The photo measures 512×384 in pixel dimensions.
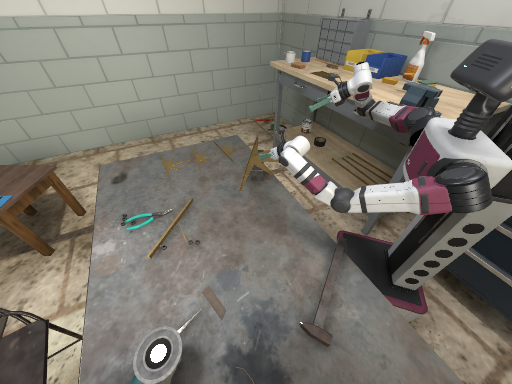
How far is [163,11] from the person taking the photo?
6.604ft

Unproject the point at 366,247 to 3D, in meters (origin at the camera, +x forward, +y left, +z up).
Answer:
(1.206, -0.648, -0.326)

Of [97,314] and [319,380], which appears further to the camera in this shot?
[97,314]

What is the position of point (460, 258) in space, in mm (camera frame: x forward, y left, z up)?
(1145, -1139, -370)

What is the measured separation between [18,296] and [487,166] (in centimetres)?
224.0

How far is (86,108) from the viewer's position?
2.203 meters

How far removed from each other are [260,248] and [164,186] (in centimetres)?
57.8

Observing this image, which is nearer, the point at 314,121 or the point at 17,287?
the point at 17,287

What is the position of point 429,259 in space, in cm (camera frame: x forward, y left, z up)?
(85.0, -71.7, -27.9)

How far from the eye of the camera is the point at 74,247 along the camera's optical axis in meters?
1.471

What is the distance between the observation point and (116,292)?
0.640m

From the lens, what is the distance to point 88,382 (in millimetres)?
488

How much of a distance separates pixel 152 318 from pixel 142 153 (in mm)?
2220

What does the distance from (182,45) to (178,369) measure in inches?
108.03

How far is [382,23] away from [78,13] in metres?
2.521

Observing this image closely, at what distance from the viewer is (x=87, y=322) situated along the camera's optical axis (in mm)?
580

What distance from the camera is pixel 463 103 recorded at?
43.60 inches

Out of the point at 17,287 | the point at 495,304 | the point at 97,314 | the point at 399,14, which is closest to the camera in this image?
the point at 97,314

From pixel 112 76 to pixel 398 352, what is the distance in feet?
9.653

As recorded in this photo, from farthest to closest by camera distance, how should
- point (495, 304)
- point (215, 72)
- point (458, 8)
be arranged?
point (215, 72) > point (458, 8) > point (495, 304)

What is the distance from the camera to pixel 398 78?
1469 millimetres

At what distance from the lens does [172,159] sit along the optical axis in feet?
3.863

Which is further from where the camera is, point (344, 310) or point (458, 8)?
point (458, 8)
